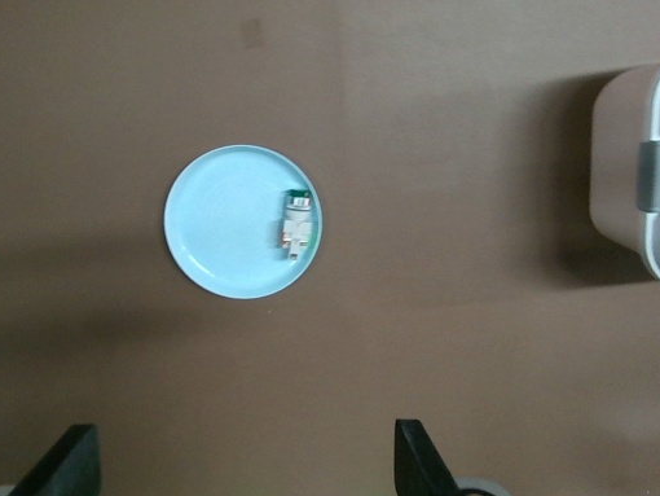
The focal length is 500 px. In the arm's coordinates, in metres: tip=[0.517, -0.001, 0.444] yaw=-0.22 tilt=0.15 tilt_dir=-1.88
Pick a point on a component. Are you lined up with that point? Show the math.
Component: pixel (297, 223)
Going straight down, the gripper lands at: (277, 205)
Offset right in the picture ≈ 0.022 m
Offset up in the picture ≈ -0.017 m
Picture right, in the arm's axes = (cos(yaw), sin(yaw)) = (cos(-0.22), sin(-0.22)) = (0.976, -0.218)
Picture up, in the arm's axes = (-sin(yaw), cos(yaw)) = (0.218, 0.976)
Move = offset right × picture right + offset up × picture up = 0.022 × (0.976, -0.218) + (-0.017) × (0.218, 0.976) = (0.018, -0.021) m
Goal = tip + move = (0.517, -0.001) + (0.018, -0.021) = (0.535, -0.022) m
Length of the move = √(0.018² + (-0.021)²) = 0.028 m
Lined up (within 0.02 m)? 0.028 ≥ 0.02, so no
